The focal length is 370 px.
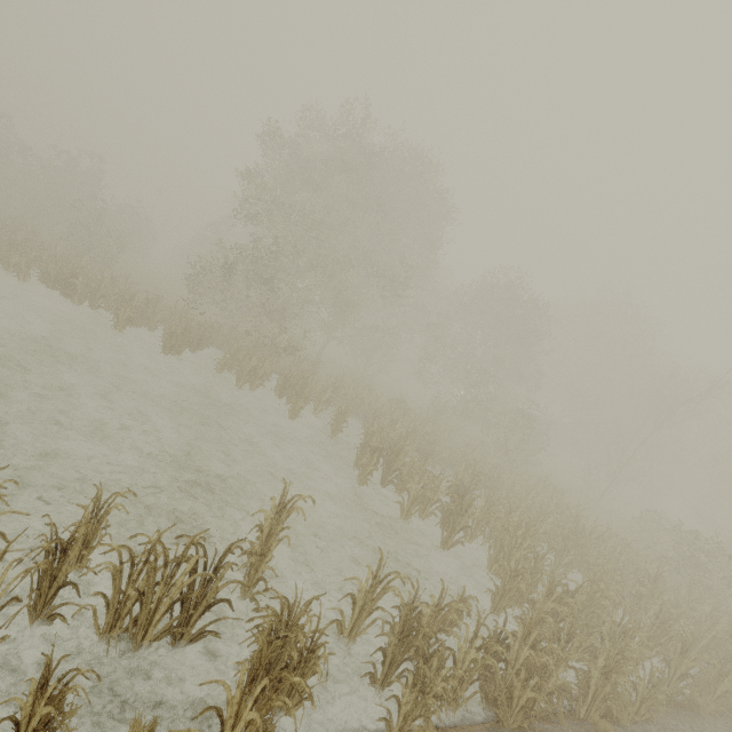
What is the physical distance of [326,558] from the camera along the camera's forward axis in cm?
827

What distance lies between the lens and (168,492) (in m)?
8.09

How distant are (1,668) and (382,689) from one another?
4807mm

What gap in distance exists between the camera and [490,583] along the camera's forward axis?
10141mm

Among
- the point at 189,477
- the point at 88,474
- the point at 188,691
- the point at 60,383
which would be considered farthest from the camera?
the point at 60,383

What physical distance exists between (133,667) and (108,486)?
384 cm

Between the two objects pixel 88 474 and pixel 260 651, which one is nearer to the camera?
pixel 260 651

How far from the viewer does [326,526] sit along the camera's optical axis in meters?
9.42

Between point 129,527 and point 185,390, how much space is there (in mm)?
7449

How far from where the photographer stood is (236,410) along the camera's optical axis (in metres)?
13.8

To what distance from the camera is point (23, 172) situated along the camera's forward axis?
90.6 feet

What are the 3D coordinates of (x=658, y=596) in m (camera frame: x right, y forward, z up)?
(8.45, 10.59, -6.67)

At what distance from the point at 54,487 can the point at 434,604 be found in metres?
7.35

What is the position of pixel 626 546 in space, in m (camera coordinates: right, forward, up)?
(9.66, 13.59, -6.69)

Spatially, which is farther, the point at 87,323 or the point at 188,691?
the point at 87,323

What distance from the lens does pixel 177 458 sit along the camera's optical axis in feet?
30.9

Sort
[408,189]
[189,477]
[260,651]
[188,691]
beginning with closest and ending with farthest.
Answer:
[260,651] < [188,691] < [189,477] < [408,189]

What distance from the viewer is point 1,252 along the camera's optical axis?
53.2 ft

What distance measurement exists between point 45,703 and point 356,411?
671 inches

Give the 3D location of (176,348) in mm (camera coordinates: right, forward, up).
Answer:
(-8146, 15750, 763)

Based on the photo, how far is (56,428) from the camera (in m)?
8.46

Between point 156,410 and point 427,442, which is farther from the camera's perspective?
point 427,442

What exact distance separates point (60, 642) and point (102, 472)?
12.4 feet
